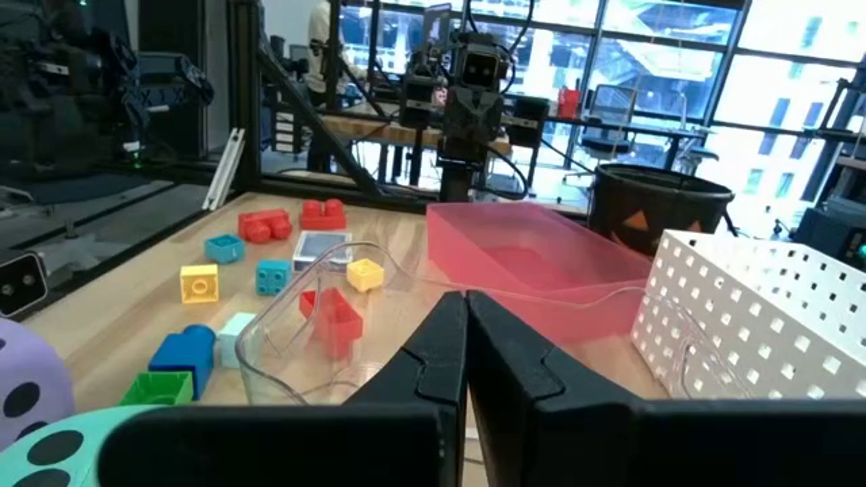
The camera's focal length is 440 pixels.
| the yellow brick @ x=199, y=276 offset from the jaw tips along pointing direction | 11.3 in |
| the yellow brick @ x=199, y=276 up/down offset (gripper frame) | 4.8 in down |
